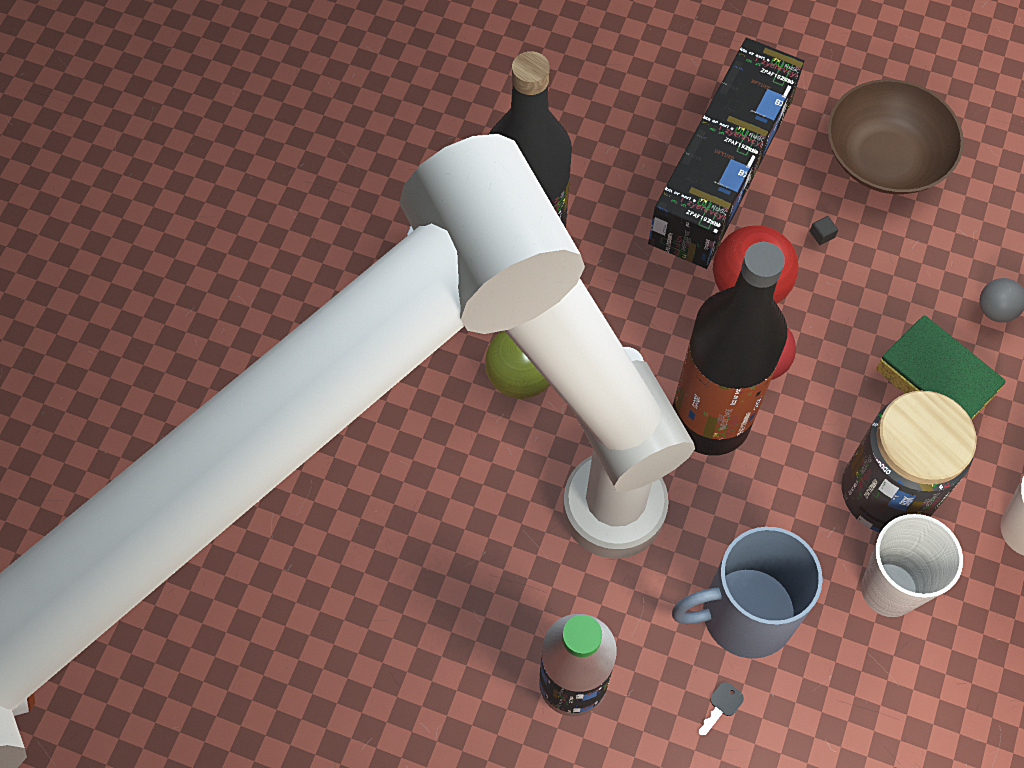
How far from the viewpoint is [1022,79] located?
150.1 centimetres

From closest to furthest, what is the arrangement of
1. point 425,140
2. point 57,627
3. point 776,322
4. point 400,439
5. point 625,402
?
point 57,627, point 625,402, point 776,322, point 400,439, point 425,140

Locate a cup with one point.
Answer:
[911, 565]

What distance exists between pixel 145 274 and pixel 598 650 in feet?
1.99

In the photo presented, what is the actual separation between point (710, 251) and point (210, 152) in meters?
0.52

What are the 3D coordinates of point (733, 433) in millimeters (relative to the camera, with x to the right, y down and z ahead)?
(199, 44, 1277)

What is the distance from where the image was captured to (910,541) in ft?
4.03

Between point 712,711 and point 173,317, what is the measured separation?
2.060 ft

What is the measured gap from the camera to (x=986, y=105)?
148.7 cm

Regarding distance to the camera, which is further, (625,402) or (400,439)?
(400,439)

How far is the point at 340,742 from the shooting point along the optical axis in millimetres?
1210

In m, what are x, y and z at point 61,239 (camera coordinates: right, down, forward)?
(-0.448, -0.144, 1.414)

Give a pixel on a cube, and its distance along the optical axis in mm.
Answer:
[823,230], 1401 mm

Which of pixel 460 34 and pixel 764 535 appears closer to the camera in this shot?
pixel 764 535

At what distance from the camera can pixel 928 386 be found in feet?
4.33

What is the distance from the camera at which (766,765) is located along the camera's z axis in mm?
1204

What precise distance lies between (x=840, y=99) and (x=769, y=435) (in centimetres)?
36.6

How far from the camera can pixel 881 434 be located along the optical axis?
1181mm

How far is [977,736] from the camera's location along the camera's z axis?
1.22m
